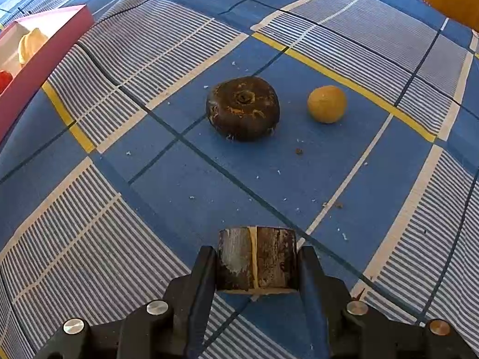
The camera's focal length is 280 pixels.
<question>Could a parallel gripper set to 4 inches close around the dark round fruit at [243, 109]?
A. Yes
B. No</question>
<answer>A</answer>
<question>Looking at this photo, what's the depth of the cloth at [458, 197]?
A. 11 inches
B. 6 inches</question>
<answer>B</answer>
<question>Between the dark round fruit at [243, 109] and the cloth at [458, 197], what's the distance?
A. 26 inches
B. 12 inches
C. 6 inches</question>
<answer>C</answer>
